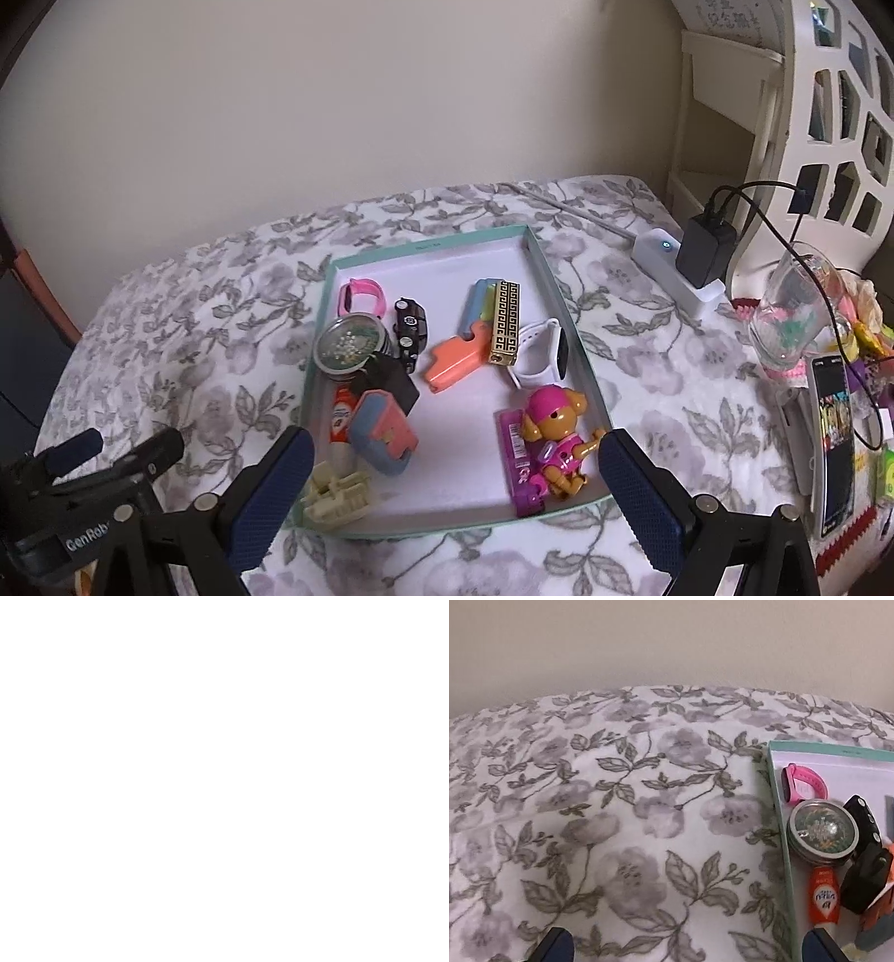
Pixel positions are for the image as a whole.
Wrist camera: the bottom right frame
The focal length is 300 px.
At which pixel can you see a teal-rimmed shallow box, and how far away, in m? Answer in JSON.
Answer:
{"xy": [844, 748], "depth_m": 0.341}

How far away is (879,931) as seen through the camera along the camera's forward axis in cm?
16.0

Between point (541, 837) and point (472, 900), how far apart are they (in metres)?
0.113

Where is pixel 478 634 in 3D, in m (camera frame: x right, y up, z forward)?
(-0.440, 0.369, 0.540)

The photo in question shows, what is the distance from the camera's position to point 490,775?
1.419 feet

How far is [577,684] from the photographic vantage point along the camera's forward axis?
59.9cm

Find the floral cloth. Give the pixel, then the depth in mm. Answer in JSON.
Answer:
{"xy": [589, 855], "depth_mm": 297}

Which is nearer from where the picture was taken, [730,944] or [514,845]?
[730,944]

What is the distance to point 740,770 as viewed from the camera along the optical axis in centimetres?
36.1

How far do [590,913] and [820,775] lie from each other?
0.997ft

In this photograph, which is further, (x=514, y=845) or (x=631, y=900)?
(x=514, y=845)

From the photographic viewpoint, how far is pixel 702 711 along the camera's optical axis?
0.468 metres

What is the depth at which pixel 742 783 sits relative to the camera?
34.5 cm

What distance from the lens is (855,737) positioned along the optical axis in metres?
0.398

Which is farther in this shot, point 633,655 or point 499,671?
point 499,671

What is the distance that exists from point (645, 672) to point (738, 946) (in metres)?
0.498

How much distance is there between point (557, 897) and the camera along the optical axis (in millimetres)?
264

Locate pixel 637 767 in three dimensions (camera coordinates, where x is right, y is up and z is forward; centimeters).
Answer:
(-4.3, 1.8, 38.7)

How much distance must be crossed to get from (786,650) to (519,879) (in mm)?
528
